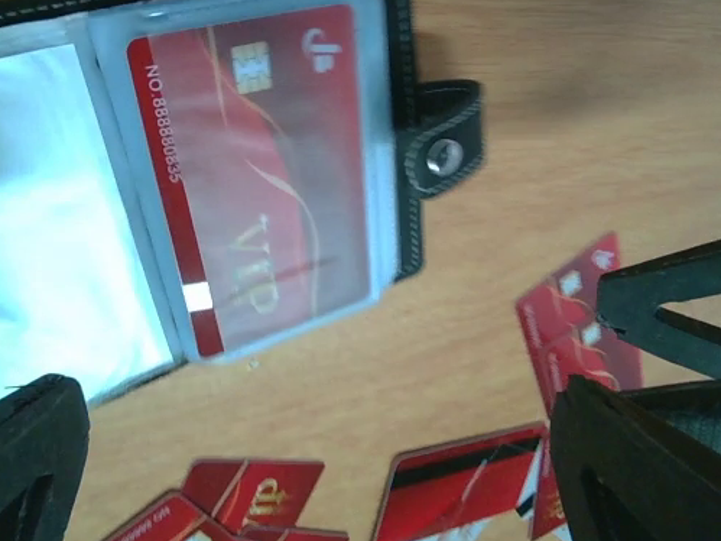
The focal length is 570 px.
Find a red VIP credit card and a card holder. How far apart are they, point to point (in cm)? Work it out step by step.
Red VIP credit card: pixel (250, 103), depth ≈ 13.2 cm
Card holder: pixel (132, 177), depth ≈ 13.1 cm
Gap in the image plane ≈ 3.2 cm
Depth gap = 13.2 − 13.1 = 0.1 cm
Straight-line distance = √(gap in the image plane² + depth gap²) = √(3.2² + 0.1²) = 3.2 cm
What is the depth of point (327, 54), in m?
0.136
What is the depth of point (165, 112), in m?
0.125
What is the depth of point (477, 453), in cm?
24.9
